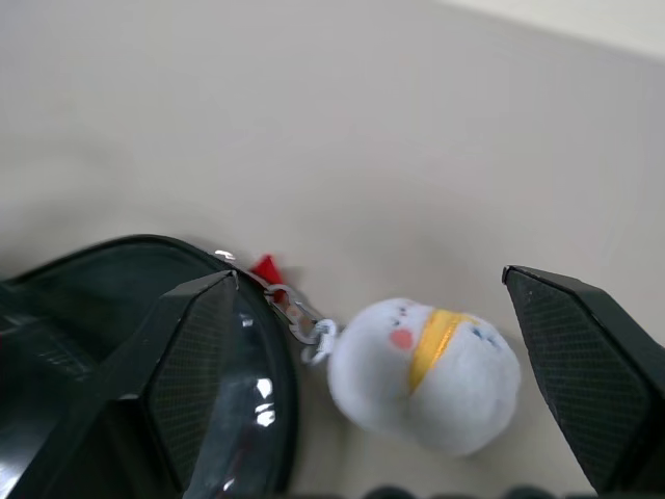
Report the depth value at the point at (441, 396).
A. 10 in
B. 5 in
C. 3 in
B. 5 in
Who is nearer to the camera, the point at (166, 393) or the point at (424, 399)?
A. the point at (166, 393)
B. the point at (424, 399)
A. the point at (166, 393)
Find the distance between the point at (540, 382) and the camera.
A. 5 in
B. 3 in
B. 3 in
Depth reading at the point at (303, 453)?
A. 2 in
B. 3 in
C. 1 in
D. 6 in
D. 6 in
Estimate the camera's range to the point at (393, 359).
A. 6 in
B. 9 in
A. 6 in
